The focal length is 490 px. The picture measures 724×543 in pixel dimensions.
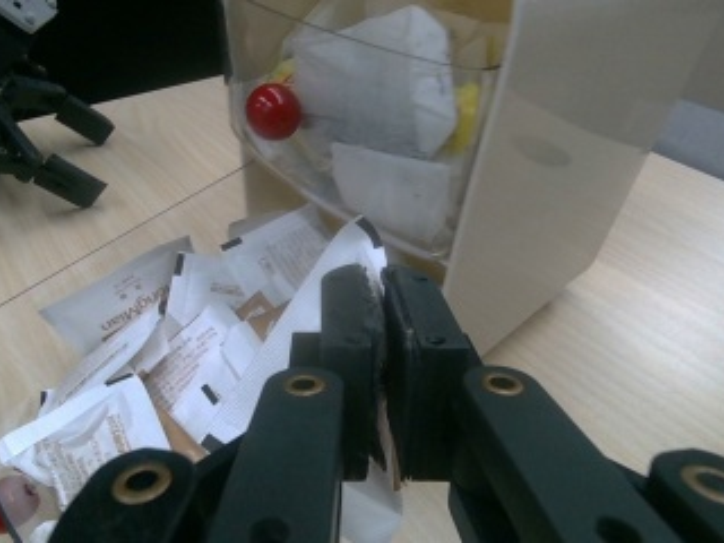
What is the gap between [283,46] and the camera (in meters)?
0.154

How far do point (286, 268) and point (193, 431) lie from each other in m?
0.077

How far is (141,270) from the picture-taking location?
21.0 cm

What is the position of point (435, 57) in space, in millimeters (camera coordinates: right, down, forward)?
(18, -54, 125)

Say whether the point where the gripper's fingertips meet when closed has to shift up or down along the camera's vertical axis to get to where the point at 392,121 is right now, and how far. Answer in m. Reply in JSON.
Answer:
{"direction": "up", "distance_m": 0.048}

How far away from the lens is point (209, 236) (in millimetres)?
228

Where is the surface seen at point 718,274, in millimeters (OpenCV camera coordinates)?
(228, 2, 331)

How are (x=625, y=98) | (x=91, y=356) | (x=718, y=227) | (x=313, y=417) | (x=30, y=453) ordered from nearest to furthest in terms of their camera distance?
1. (x=313, y=417)
2. (x=30, y=453)
3. (x=625, y=98)
4. (x=91, y=356)
5. (x=718, y=227)

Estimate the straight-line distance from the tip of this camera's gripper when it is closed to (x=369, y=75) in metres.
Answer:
0.063

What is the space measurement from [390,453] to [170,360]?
0.431 ft

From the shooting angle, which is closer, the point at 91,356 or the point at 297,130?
the point at 297,130

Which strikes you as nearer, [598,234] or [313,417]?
[313,417]

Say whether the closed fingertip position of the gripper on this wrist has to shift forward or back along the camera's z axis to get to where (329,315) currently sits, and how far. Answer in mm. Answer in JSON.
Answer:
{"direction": "back", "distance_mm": 26}

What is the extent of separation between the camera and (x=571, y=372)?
0.856 feet

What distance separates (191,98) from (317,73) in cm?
37.7

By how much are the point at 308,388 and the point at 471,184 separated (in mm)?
85

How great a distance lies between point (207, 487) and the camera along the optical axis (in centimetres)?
5.9

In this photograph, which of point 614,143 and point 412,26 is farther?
point 614,143

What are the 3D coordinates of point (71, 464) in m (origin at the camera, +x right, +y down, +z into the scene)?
(-0.092, 0.062, 0.149)

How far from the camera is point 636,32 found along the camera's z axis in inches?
6.20

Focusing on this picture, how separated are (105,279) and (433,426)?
6.78 inches

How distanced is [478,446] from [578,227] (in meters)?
0.188

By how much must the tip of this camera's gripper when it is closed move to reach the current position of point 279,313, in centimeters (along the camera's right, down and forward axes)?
(-3.3, 1.0, 7.6)

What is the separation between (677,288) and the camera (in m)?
0.317

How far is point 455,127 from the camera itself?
12.8cm

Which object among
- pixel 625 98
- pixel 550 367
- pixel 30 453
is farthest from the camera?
pixel 550 367

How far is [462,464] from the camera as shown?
75 millimetres
